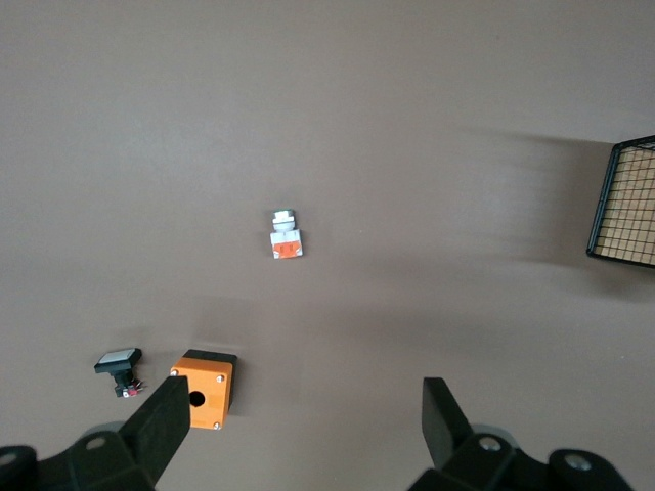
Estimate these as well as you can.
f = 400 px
**How much distance separates the camera from the spot at [241, 90]? Round it.**
about 52 centimetres

**distance from the spot at [49, 469] to the spot at [339, 99]? Round it.**
about 50 centimetres

**Distance of the spot at [19, 30] from camera < 30 centimetres?**
no

